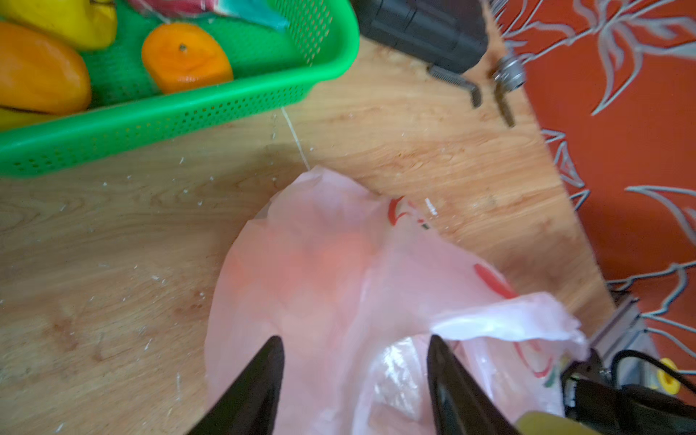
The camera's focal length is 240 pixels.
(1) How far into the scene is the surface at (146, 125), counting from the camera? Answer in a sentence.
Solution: The surface at (146, 125) sits 0.201 meters from the camera.
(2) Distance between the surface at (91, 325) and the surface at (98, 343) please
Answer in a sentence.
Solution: Going straight from the surface at (91, 325) to the surface at (98, 343) covers 0.016 meters.
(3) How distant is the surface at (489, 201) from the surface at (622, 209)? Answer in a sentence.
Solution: In the real scene, the surface at (622, 209) and the surface at (489, 201) are separated by 0.354 meters, point to point.
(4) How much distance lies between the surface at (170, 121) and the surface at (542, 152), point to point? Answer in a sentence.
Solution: In the real scene, the surface at (170, 121) and the surface at (542, 152) are separated by 0.655 meters, point to point.
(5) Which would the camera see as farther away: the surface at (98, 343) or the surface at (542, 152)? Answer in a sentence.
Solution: Between the surface at (98, 343) and the surface at (542, 152), the one lying at greater depth is the surface at (542, 152).
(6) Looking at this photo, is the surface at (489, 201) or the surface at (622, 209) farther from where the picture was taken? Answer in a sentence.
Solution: In terms of distance to the camera, between the surface at (489, 201) and the surface at (622, 209) the larger belongs to the surface at (622, 209).
